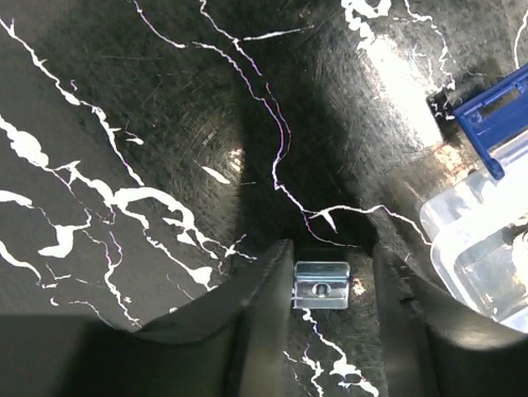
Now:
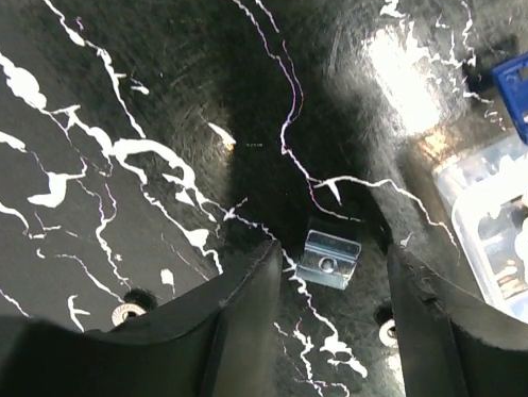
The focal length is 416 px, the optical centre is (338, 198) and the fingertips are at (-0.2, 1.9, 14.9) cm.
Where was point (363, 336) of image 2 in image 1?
[371, 358]
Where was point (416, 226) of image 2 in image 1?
[413, 247]
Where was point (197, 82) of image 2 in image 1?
[188, 129]
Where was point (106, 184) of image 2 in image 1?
[111, 232]
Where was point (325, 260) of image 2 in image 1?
[318, 286]
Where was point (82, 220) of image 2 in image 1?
[90, 268]
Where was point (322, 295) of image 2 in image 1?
[326, 320]
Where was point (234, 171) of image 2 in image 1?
[231, 210]
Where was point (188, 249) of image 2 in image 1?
[194, 287]
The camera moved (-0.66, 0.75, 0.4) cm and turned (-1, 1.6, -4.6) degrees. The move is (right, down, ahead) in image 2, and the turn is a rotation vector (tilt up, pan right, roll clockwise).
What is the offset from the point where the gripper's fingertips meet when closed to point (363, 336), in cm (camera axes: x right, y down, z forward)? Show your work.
Match in image 1: (371, 358)
Lens distortion: small
Corrected for the turn = (371, 358) rotated by (1, -1.6, 4.6) degrees = (347, 351)
Shift in x = 347 - 363 = -16 px
Pixels from centre = 347 - 338 = 9 px
Depth = (focal length * move right - pixels from centre * move ahead) / shift = (416 * (-0.66) - 9 * 0.4) / (-16) = (-274.56 - 3.6) / (-16) = -278.16 / (-16) = 17.4 cm
Right of the camera = (x - centre x) * depth / focal length = (363 - 338) * 17.4 / 416 = 1.0 cm
Down from the camera = (y - centre y) * depth / focal length = (336 - 198) * 17.4 / 416 = 5.8 cm
From the fingertips = (right, down, depth) - fingertips = (1.0, 5.8, 17.4) - (-0.2, 1.9, 14.9) = (1.2, 3.9, 2.5) cm
Between the fingers? no
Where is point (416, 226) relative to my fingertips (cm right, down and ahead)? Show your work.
Match in image 1: (413, 247)
Lens distortion: small
Corrected for the turn = (413, 247) rotated by (1, -1.6, 4.6) degrees = (397, 245)
Shift in x = 397 - 416 = -19 px
Pixels from centre = 397 - 338 = 59 px
Depth = (focal length * move right - pixels from centre * move ahead) / shift = (416 * (-0.66) - 59 * 0.4) / (-19) = (-274.56 - 23.6) / (-19) = -298.16 / (-19) = 15.7 cm
Right of the camera = (x - centre x) * depth / focal length = (416 - 338) * 15.7 / 416 = 2.9 cm
Down from the camera = (y - centre y) * depth / focal length = (226 - 198) * 15.7 / 416 = 1.1 cm
From the fingertips = (right, down, depth) - fingertips = (2.9, 1.1, 15.7) - (-0.2, 1.9, 14.9) = (3.1, -0.8, 0.8) cm
Between the fingers? maybe
